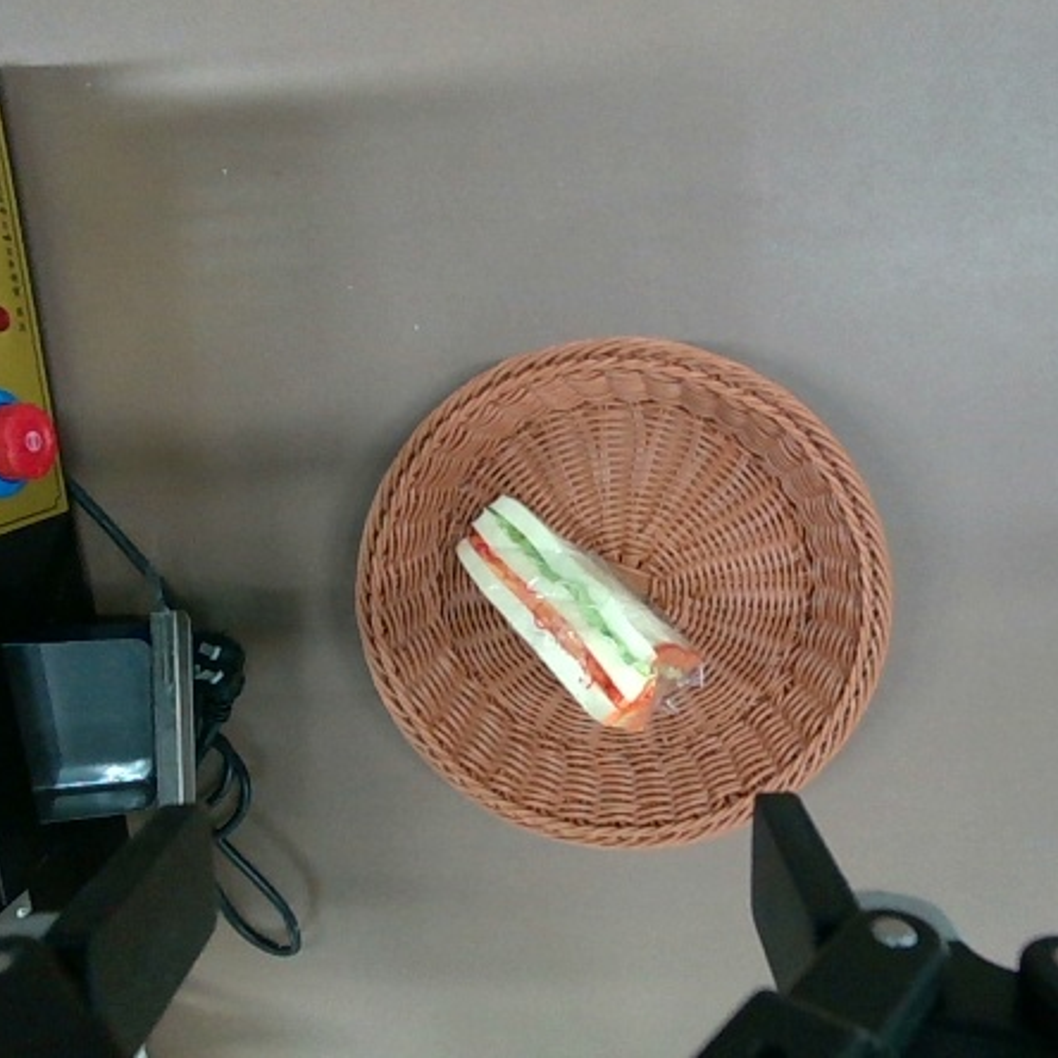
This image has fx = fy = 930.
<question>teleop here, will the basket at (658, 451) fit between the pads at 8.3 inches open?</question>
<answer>no</answer>
